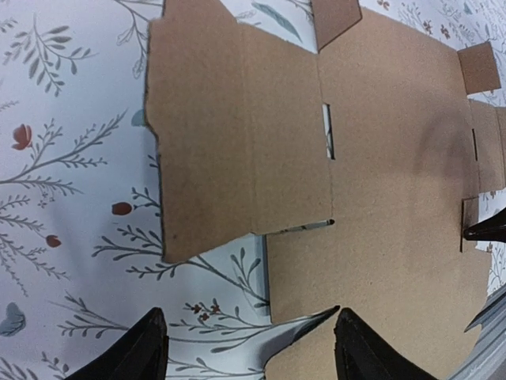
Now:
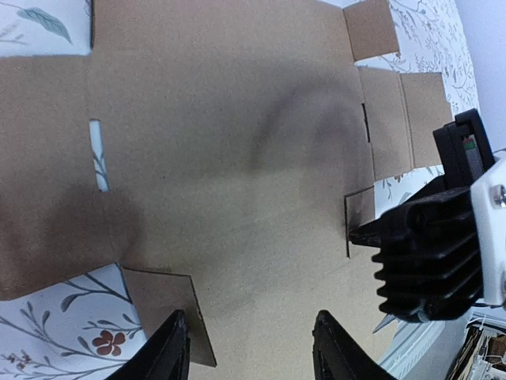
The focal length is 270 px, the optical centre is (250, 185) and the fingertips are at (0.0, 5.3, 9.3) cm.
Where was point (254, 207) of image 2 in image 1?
[415, 195]
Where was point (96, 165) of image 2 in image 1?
[325, 137]
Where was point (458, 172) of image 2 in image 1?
out of view
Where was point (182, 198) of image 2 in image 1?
[377, 176]
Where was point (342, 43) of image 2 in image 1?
[459, 80]
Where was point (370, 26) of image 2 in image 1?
[477, 67]
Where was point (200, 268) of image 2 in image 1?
[382, 235]
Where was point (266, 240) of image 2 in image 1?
[418, 223]
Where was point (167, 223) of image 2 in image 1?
[367, 193]
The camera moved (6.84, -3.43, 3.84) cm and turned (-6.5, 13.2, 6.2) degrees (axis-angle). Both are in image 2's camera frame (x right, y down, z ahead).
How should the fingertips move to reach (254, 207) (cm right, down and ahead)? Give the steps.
In image 1: (415, 195)
Lens distortion: too large to triangulate
Depth by eye ≈ 13.9 cm
Right of the camera = (x − centre x) × depth ÷ focal length = (254 − 250) × 13.9 ÷ 270 = 0.2 cm
Down from the camera = (y − centre y) × depth ÷ focal length = (207 − 185) × 13.9 ÷ 270 = 1.1 cm
Offset = (right, down, depth) − fingertips = (0.2, 1.1, 13.9) − (0.0, 5.3, 9.3) = (0.2, -4.2, 4.6) cm
Between the fingers? no
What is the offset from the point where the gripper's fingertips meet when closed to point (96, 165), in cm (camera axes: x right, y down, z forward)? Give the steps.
In image 1: (325, 137)
Lens distortion: too large to triangulate
Depth by eye ≈ 9.9 cm
Right of the camera ≈ -6.4 cm
Down from the camera ≈ -0.8 cm
Offset = (right, down, depth) − fingertips = (-6.4, -0.8, 9.9) − (0.0, 5.3, 9.3) = (-6.4, -6.1, 0.6) cm
Between the fingers? no
